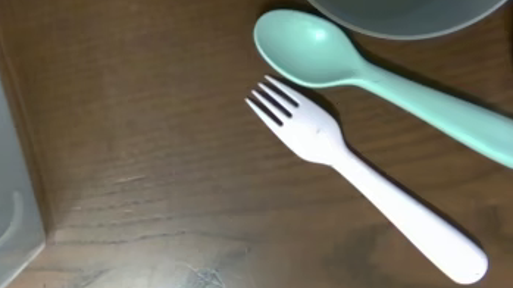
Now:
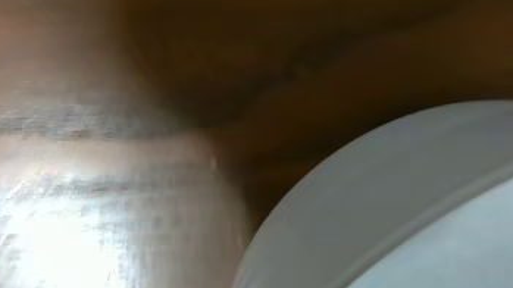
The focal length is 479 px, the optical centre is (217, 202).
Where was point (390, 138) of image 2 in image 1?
out of view
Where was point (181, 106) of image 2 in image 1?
out of view
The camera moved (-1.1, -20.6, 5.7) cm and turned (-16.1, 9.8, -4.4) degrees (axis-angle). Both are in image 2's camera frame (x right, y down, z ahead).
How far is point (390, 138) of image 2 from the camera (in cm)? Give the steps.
In image 1: out of view, so can't triangulate
Depth by eye ≈ 11.8 cm
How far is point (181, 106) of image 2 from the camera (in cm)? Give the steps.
In image 1: out of view, so can't triangulate
Depth by eye ≈ 11.2 cm
